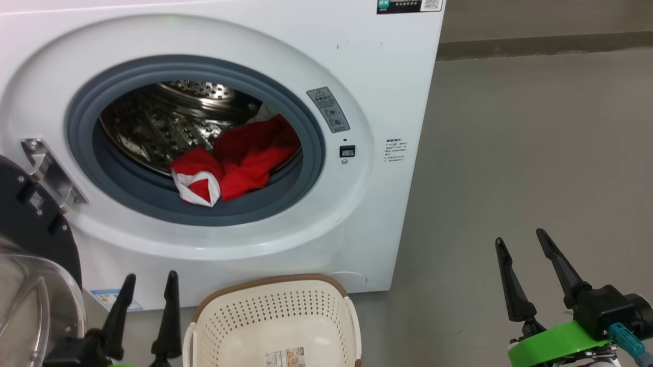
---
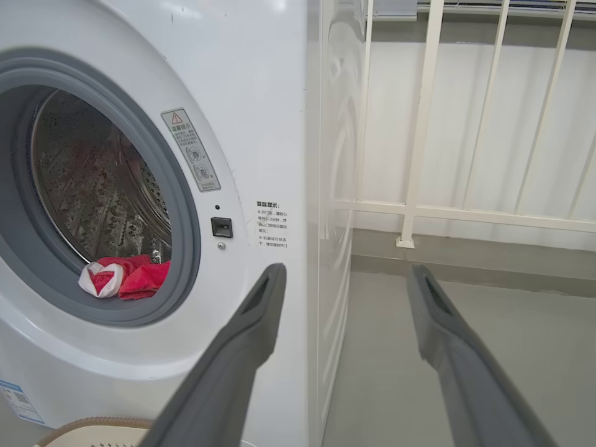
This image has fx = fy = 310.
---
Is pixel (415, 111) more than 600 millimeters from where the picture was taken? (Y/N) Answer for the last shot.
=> Y
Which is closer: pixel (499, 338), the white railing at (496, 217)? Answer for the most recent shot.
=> pixel (499, 338)
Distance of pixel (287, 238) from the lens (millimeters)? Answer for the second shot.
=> about 309 millimeters
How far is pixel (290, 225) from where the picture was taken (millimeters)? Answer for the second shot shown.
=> about 302 millimeters
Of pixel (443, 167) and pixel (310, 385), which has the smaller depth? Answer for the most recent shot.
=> pixel (310, 385)
